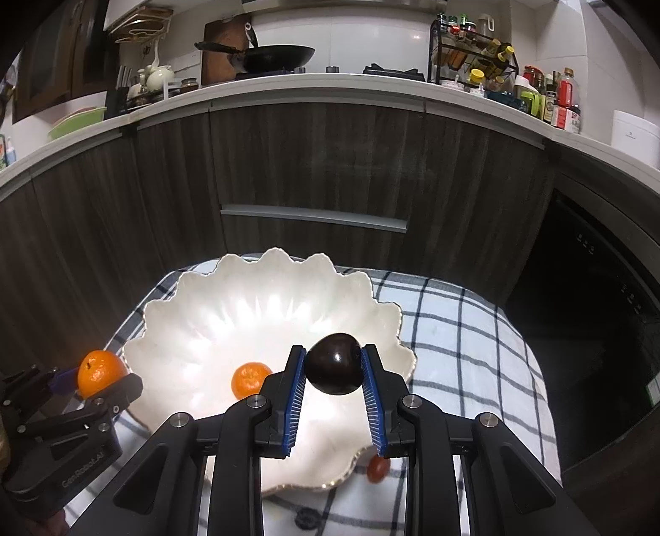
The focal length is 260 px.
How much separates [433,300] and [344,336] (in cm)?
28.2

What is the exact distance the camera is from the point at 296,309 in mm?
326

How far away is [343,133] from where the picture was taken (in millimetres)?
592

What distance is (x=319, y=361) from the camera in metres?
0.11

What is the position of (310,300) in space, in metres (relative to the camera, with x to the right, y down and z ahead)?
(-0.024, 0.040, 0.325)

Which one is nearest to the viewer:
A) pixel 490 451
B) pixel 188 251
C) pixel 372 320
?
pixel 490 451

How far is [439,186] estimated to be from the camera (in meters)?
0.62

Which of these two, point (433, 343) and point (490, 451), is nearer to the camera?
point (490, 451)

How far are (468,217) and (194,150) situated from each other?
2.743 feet

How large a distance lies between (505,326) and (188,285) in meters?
0.43

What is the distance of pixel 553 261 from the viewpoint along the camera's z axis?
488 millimetres

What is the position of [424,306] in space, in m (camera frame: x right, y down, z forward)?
(0.134, 0.053, 0.349)

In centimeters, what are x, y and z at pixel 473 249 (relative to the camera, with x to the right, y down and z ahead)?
(42.6, -6.1, 69.4)

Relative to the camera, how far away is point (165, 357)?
9.08 inches

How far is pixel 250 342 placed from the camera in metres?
0.29

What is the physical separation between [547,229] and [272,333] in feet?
2.35

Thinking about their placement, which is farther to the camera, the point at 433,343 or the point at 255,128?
the point at 255,128

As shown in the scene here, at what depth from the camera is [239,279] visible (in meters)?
0.32

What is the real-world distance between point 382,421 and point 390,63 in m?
1.23

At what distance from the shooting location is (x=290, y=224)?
769 millimetres

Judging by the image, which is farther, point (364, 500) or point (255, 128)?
point (255, 128)

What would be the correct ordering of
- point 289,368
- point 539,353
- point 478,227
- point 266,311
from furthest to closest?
point 478,227 > point 539,353 > point 266,311 > point 289,368

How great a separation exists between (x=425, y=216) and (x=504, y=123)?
0.35m
